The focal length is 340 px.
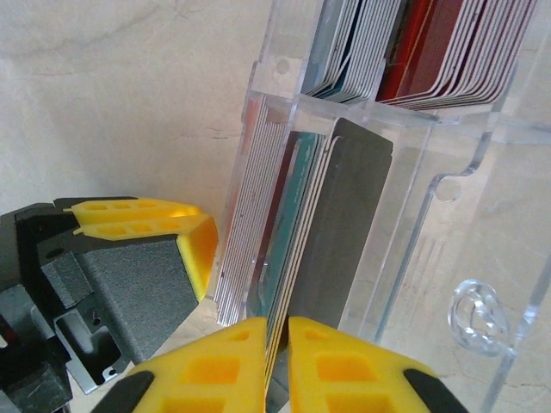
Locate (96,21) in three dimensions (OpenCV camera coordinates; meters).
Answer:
(-0.098, -0.105, 0.188)

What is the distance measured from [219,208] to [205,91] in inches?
2.52

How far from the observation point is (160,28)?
18.2cm

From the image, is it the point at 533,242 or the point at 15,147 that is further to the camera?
the point at 15,147

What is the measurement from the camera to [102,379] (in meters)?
0.14

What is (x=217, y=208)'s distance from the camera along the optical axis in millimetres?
191

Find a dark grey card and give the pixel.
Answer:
(344, 224)

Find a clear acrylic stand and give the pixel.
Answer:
[448,163]

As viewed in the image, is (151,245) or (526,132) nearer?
(151,245)

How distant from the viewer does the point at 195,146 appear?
0.616 ft

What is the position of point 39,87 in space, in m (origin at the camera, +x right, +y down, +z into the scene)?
(-0.140, -0.073, 0.202)

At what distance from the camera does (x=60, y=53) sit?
0.642ft

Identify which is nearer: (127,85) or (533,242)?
(533,242)

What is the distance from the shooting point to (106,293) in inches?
4.90

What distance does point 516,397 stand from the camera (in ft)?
0.57

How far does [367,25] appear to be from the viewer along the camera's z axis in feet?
0.31

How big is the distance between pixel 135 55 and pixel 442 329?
22.3 centimetres

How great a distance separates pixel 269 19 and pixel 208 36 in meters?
0.03

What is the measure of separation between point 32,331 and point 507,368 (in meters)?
0.21
